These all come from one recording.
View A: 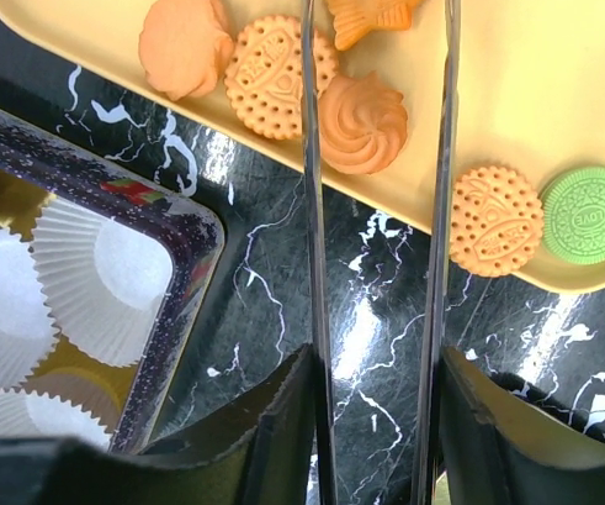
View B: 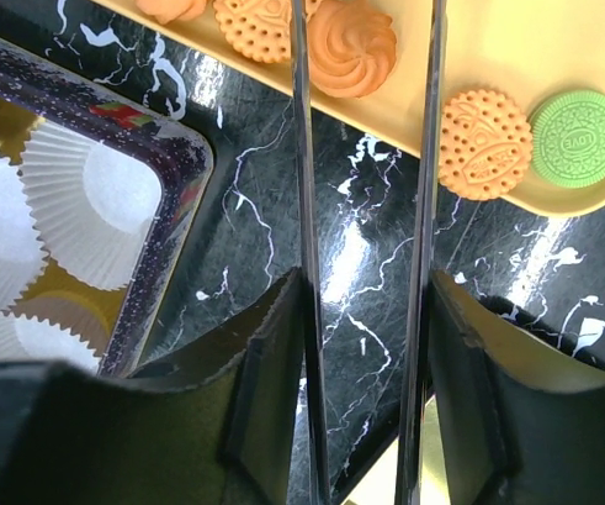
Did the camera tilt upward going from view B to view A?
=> yes
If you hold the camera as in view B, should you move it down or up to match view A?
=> up
